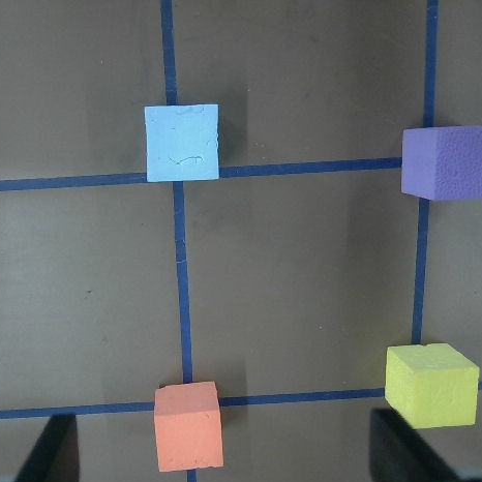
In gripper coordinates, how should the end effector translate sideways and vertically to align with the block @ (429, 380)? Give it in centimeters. 21.0 centimeters to the right, then 9.3 centimeters down
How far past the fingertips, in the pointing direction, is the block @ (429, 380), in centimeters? 27.0 centimeters
